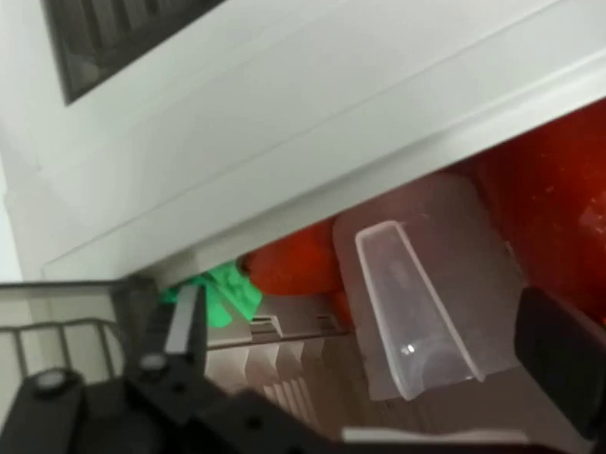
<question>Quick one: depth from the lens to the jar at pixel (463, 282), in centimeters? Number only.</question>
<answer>20.7</answer>
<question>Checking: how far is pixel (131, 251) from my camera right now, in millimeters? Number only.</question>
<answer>156</answer>
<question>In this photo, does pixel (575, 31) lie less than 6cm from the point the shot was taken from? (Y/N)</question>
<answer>N.</answer>
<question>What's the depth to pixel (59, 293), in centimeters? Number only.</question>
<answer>13.9</answer>
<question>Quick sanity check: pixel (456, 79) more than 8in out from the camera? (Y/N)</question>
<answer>N.</answer>
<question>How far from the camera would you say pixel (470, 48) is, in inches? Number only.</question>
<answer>5.1</answer>
